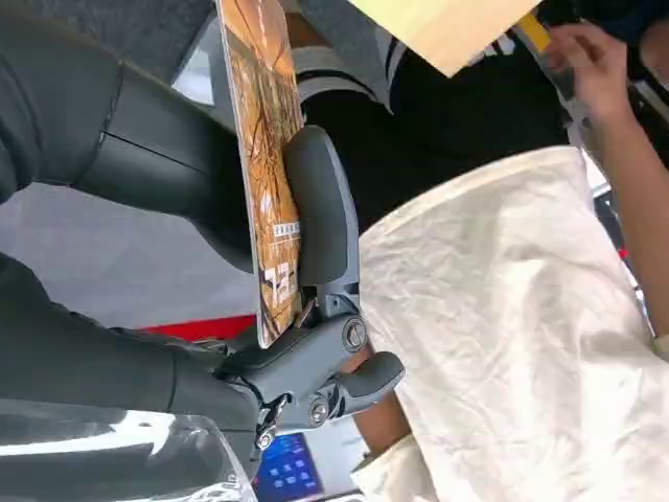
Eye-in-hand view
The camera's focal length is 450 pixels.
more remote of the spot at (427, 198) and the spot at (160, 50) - The spot at (160, 50).
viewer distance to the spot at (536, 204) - 61 cm.
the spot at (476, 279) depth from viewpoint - 61 cm.
